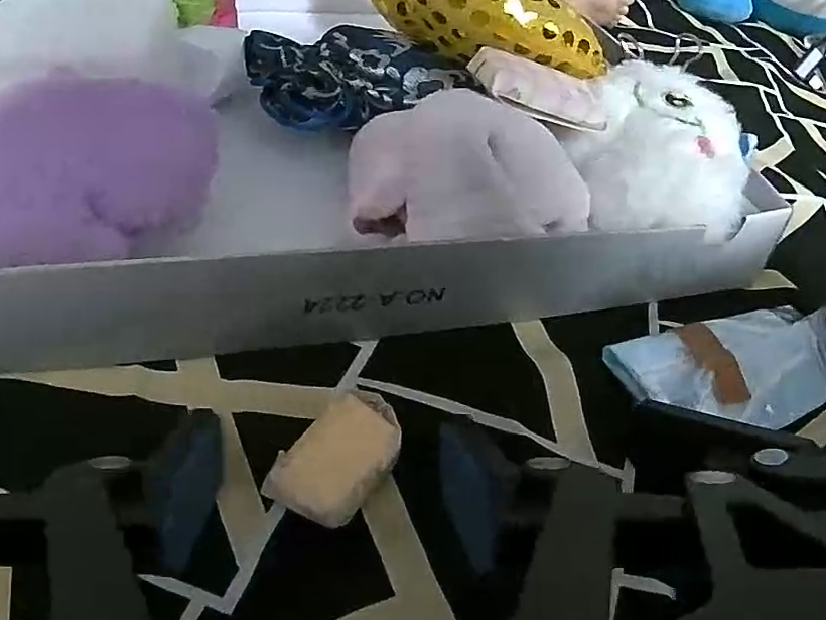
To get to the small beige sponge block @ [338, 461], what vertical direction in the photo does the purple pompom need to move in?
=> Down.
Horizontal direction for moving the purple pompom to the white furry toy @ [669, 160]? (left/right)
=> Right.
Is the width of the small beige sponge block @ [338, 461] larger than 40 millimetres? (Y/N)
=> N.
The purple pompom doesn't move. Which way, right or left, does the small beige sponge block @ [338, 461] need to travel in the image to reach it?
=> Left.
In the image, is the small beige sponge block @ [338, 461] up or down from the white furry toy?
=> Down.
